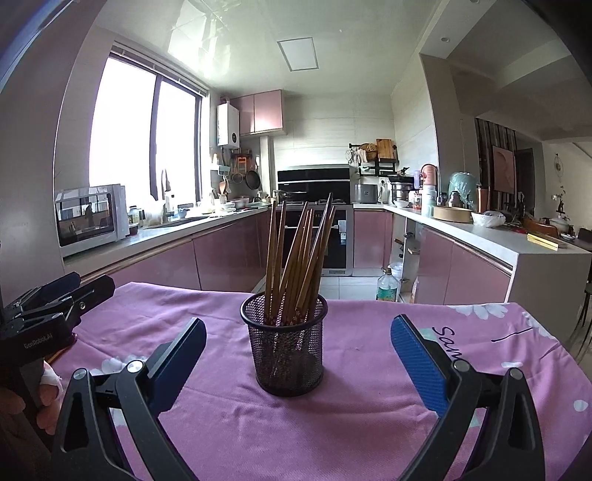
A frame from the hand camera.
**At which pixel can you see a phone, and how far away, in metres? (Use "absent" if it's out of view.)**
absent

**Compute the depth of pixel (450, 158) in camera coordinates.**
Roughly 1.35 metres.

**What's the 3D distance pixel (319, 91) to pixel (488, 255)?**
That's roughly 2.77 metres.

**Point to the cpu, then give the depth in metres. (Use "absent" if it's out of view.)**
absent

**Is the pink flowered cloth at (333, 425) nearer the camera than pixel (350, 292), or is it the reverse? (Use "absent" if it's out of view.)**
Looks like the pink flowered cloth at (333, 425).

